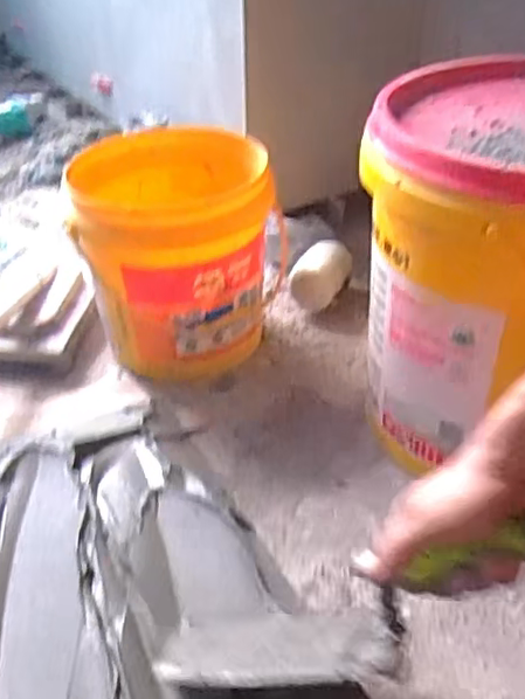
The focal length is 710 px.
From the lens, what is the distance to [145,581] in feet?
1.96

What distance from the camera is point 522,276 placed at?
0.54 metres

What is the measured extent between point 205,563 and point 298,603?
89 mm

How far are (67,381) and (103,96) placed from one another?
85.8 cm

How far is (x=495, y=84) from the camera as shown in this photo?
2.350ft

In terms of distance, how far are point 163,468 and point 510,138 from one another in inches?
17.21

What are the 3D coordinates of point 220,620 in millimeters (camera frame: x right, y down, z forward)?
(-35, 226, 579)

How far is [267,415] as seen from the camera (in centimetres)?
83.8

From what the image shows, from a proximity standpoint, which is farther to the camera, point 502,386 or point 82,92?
point 82,92

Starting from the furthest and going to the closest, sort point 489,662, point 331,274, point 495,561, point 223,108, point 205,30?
point 223,108 → point 205,30 → point 331,274 → point 489,662 → point 495,561

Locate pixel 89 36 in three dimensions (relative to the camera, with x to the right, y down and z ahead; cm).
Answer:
(-35.6, -63.8, 145.4)

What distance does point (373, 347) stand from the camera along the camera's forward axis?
743mm

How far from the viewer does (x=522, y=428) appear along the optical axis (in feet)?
1.51

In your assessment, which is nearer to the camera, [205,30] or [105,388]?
[105,388]

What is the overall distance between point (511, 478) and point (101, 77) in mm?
1286

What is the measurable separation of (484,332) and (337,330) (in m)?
0.38

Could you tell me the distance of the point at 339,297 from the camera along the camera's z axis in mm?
981

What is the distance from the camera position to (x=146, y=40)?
1301 millimetres

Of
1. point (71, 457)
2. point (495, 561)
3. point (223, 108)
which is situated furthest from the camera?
point (223, 108)

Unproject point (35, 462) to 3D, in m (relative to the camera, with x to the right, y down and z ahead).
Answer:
(-0.237, 0.119, 0.722)

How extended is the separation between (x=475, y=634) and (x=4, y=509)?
1.469ft

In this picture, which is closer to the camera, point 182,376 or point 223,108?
point 182,376

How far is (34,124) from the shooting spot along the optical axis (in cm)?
145.3
